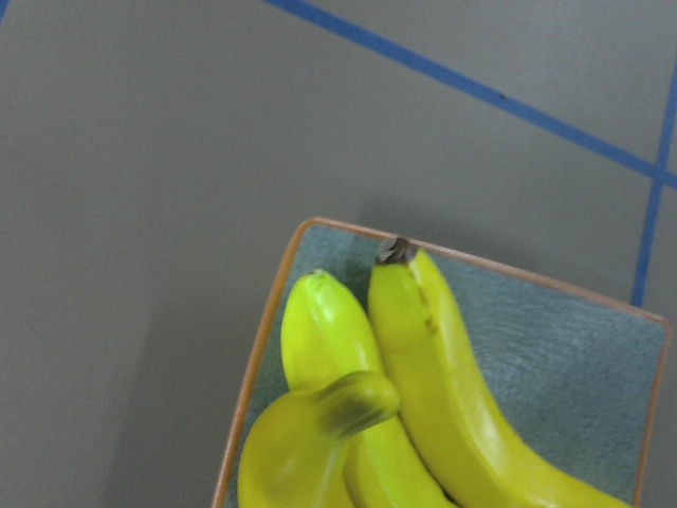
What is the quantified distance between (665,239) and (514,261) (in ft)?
0.419

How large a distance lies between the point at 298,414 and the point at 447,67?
234 mm

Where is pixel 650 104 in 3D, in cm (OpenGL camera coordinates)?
(22.1, 10.8, -34.7)

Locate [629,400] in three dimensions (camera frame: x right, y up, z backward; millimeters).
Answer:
(154, -76, -258)

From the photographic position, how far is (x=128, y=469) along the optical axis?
0.783 feet

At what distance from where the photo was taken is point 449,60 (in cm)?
30.1

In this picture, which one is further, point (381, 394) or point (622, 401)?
point (622, 401)

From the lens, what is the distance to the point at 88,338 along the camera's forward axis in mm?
236

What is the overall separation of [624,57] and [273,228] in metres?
0.277

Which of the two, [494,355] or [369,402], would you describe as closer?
[369,402]

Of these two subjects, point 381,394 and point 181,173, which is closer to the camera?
point 381,394

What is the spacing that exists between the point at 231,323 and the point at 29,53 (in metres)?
0.163

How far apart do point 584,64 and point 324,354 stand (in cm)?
28.3

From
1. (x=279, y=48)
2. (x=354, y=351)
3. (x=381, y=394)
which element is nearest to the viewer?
(x=381, y=394)

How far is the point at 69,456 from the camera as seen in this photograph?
23.2 cm

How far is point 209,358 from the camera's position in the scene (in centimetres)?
25.1

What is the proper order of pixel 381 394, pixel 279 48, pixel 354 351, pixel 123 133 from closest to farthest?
pixel 381 394
pixel 354 351
pixel 123 133
pixel 279 48

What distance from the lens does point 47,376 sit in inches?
9.06

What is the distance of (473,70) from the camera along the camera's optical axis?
306mm

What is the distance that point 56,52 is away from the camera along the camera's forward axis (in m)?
0.238

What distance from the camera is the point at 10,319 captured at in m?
0.227

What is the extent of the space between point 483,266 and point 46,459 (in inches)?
8.86

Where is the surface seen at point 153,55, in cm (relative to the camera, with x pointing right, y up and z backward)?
(-9.5, 10.3, -25.1)
